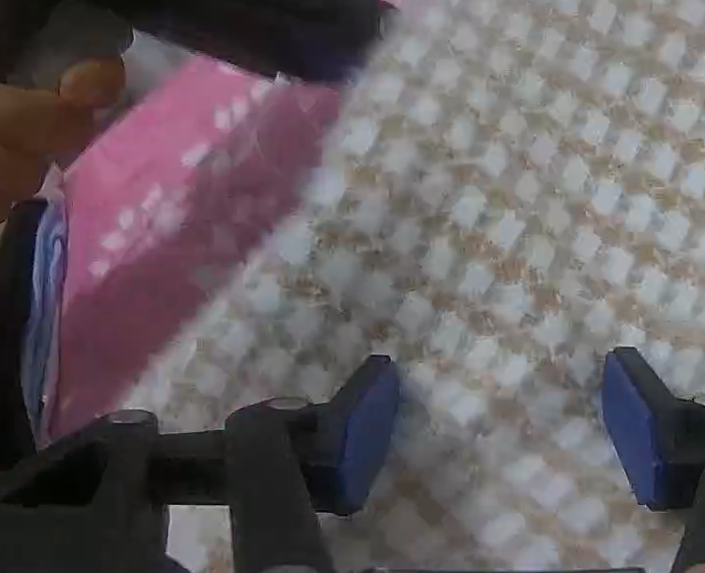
The photo places the spot at pixel (115, 480) at a depth of 8.0 centimeters.
Looking through the camera, the spot at pixel (292, 114) is about 30.1 centimeters away.
Of the spot at pixel (269, 515) and the spot at pixel (584, 148), the lower depth value goes to the spot at pixel (269, 515).
Looking through the camera, the spot at pixel (179, 12) is about 17.1 centimeters away.
The depth of the spot at pixel (623, 237) is 15.5 centimeters.
The estimated depth of the spot at pixel (511, 259) from the camera is 16.6 centimeters.
